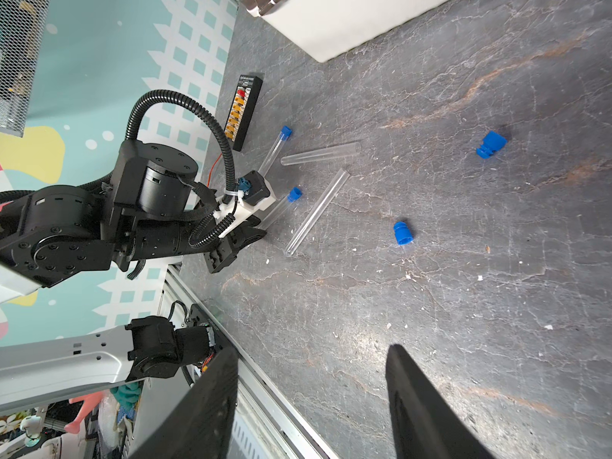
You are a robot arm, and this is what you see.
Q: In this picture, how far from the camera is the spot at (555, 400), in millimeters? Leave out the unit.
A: 190
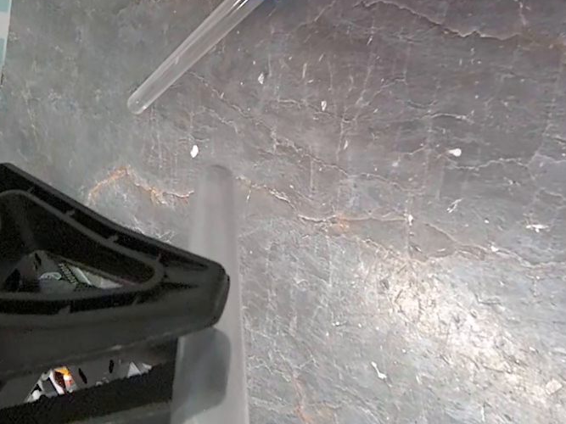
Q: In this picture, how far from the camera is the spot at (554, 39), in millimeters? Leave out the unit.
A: 223
